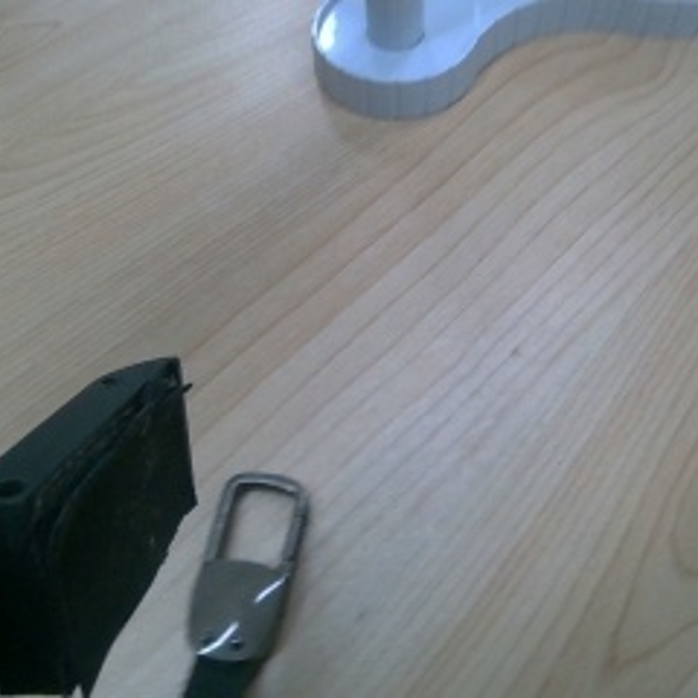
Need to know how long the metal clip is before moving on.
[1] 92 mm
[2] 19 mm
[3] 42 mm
[3]
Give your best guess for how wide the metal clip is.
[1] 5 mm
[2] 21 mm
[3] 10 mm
[2]
